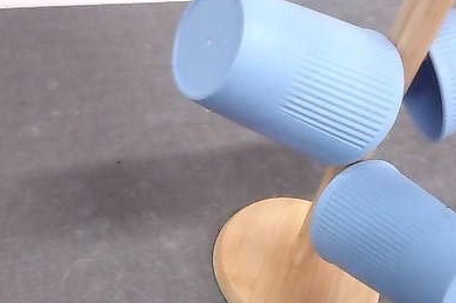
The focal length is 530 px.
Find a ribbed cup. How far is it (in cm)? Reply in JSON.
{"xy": [311, 79], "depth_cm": 26.1}
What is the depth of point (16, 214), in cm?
45.6
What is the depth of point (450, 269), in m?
0.288
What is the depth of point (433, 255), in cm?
29.6
